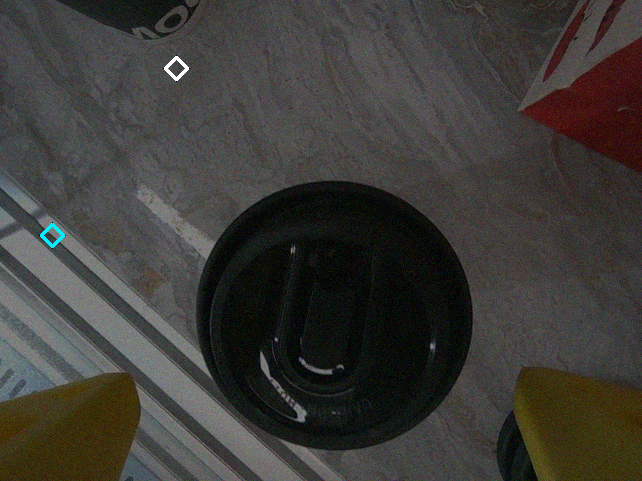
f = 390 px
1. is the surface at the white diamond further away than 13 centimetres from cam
yes
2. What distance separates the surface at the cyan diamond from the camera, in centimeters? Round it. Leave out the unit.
25
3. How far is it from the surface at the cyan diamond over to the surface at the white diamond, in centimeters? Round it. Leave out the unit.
13
